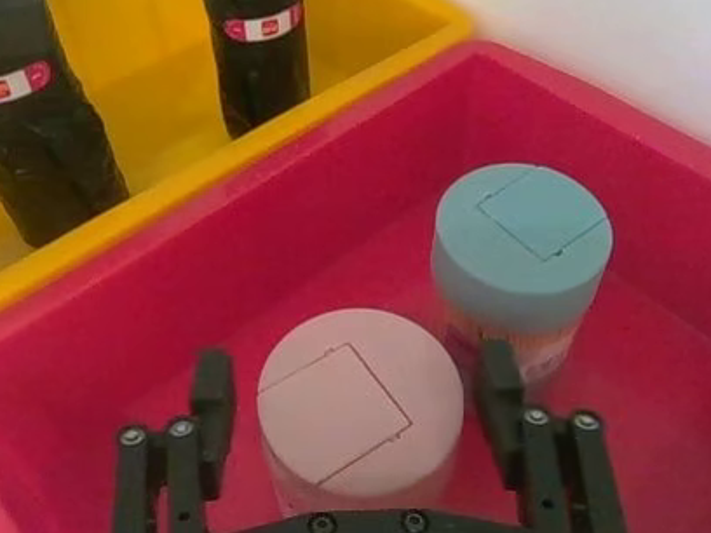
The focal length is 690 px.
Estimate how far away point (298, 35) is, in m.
0.30
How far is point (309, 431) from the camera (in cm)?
15.6
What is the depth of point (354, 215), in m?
0.28
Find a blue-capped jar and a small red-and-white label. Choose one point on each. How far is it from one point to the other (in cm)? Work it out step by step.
Blue-capped jar: at (518, 242), depth ≈ 19.1 cm
Small red-and-white label: at (2, 82), depth ≈ 23.5 cm
Difference in the image plane ≈ 17.4 cm
Depth difference = 23.5 − 19.1 = 4.4 cm
Distance = √(difference in the image plane² + depth difference²) = √(17.4² + 4.4²) = 17.9 cm
